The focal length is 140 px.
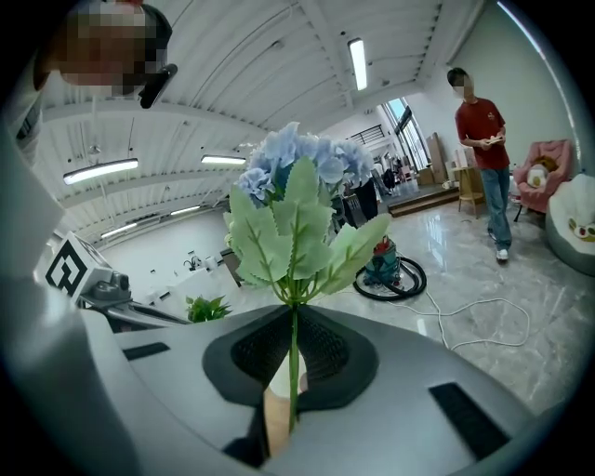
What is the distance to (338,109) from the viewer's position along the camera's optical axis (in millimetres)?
2634

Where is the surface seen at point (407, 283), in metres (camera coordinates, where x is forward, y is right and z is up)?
(0.985, 0.963, -0.407)

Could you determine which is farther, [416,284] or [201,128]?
[201,128]

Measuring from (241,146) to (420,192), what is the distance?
4.47 m

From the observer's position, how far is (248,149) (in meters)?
3.18

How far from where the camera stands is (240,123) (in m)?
2.06

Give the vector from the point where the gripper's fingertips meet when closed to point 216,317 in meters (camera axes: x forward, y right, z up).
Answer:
(0.317, -0.278, -0.241)

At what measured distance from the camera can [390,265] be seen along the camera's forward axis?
107.6 cm

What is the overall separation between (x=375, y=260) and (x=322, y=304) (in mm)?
642

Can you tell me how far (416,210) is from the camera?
2.33 meters

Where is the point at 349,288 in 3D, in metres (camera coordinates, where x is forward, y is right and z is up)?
(1.311, 0.537, -0.532)

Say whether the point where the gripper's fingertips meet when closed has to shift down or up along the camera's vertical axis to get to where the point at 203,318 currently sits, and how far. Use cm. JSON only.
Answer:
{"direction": "down", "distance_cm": 23.6}

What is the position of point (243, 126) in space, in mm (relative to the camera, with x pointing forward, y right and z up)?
(2130, -972, 2021)

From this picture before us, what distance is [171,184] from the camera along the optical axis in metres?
2.86

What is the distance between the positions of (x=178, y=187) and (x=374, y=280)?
488.3cm

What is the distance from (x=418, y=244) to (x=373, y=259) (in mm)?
900

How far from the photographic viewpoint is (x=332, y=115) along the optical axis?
109.25 inches

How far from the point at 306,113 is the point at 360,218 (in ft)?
8.71

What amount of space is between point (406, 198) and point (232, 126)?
3.96m

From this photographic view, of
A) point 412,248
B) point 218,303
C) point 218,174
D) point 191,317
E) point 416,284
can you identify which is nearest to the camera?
point 191,317

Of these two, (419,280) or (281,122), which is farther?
(281,122)

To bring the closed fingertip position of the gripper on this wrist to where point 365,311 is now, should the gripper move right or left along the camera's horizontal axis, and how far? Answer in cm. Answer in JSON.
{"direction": "right", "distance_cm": 55.8}

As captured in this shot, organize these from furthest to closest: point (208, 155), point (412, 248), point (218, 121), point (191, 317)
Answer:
point (208, 155) → point (218, 121) → point (412, 248) → point (191, 317)

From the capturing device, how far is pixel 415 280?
37.58 inches

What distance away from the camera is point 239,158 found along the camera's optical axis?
114.96 inches

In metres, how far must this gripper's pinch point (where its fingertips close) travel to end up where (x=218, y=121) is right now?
2.70

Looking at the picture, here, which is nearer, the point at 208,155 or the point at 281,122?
the point at 208,155
